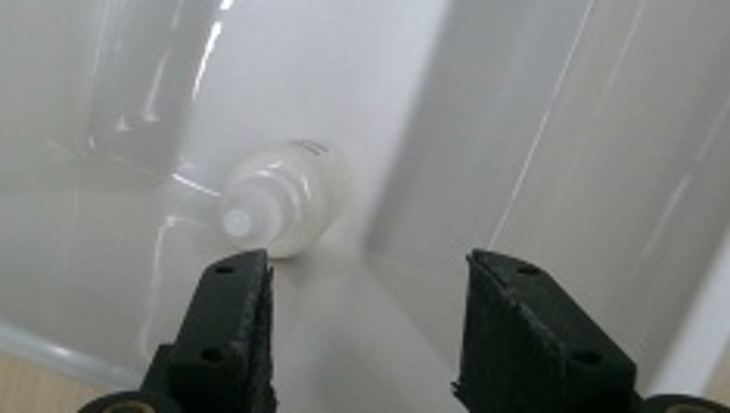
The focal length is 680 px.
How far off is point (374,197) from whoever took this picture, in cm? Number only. 23.4
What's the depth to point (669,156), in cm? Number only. 22.7
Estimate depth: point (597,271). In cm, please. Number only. 23.3
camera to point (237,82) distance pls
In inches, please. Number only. 9.2
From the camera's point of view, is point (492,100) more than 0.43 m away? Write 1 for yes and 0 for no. 0
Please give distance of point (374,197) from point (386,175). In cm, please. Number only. 0.9
